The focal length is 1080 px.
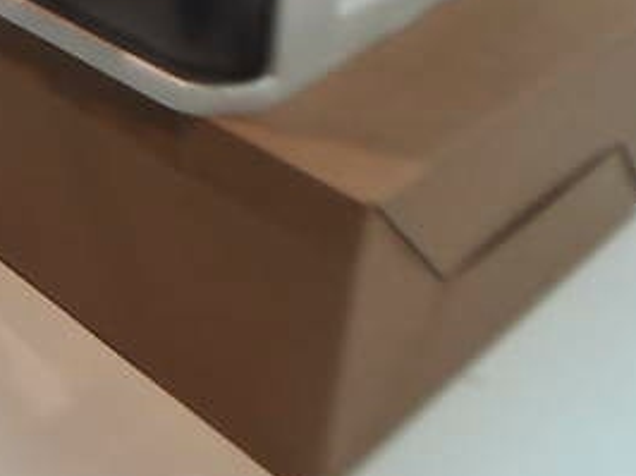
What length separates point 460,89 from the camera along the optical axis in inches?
9.73

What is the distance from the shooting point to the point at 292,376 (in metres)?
0.25

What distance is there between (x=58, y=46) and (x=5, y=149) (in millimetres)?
49

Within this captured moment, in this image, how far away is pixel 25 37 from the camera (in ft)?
0.85

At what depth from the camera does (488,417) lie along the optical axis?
29.2 centimetres

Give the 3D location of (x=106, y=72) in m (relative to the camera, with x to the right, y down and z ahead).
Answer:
(-0.047, -0.036, 0.237)

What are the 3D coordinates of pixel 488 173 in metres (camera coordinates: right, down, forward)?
(0.039, -0.015, 0.249)

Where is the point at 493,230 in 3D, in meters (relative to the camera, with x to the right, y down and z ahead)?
(0.043, -0.002, 0.268)

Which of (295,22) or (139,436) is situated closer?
(295,22)

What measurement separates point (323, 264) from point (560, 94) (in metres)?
0.08

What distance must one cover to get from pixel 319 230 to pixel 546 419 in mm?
106

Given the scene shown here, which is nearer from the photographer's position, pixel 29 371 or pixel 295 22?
pixel 295 22

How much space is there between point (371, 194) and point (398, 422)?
0.09 m

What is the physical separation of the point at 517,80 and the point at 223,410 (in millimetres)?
108

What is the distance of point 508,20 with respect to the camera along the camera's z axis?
0.28 meters

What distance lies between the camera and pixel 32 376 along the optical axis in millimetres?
289

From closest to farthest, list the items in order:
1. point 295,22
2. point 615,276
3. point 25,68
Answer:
point 295,22
point 25,68
point 615,276

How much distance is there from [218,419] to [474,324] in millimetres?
71

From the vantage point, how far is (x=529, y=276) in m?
0.31

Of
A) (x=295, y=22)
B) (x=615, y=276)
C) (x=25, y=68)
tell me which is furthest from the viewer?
(x=615, y=276)

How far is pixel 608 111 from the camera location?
0.962 ft

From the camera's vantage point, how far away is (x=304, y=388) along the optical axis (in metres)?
0.25

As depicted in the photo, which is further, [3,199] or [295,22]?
[3,199]
